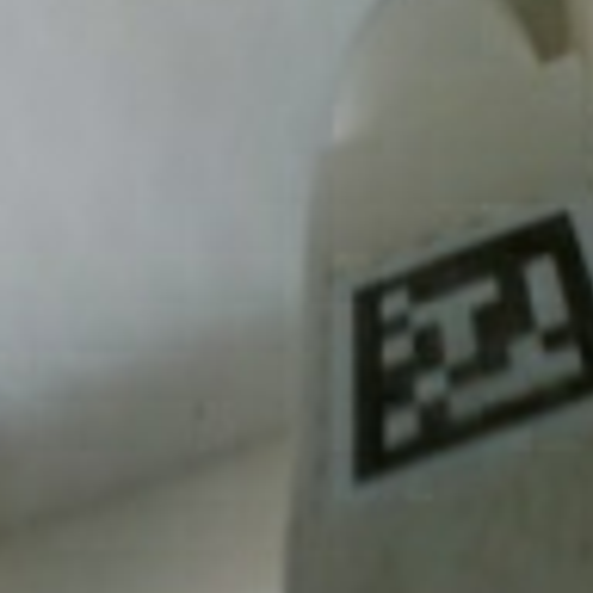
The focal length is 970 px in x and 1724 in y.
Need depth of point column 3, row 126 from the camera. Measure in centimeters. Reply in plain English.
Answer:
Somewhere near 14.4 centimeters.
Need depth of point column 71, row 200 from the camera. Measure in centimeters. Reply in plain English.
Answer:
Somewhere near 14.6 centimeters.
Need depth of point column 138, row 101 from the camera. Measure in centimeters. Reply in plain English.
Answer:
Somewhere near 14.2 centimeters.
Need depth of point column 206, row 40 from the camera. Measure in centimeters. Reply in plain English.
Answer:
Somewhere near 14.0 centimeters.
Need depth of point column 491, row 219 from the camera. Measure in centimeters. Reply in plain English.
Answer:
Somewhere near 9.1 centimeters.
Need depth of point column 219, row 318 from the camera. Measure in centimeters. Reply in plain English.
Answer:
Somewhere near 14.9 centimeters.
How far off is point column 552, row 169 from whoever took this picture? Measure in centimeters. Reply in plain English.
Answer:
About 9.3 centimeters from the camera.
